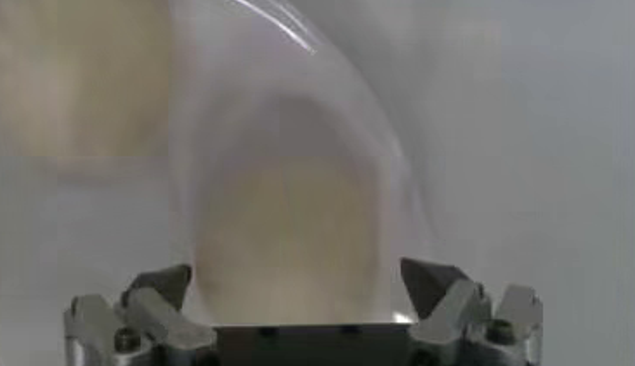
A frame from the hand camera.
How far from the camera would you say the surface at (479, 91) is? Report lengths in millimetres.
Roughly 315 millimetres.
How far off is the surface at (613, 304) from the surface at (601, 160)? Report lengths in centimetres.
Somewhere around 8.3 centimetres.
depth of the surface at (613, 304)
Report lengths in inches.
Its depth is about 13.6 inches.
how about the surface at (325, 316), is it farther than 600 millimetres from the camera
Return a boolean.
false
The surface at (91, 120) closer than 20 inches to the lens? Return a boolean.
true
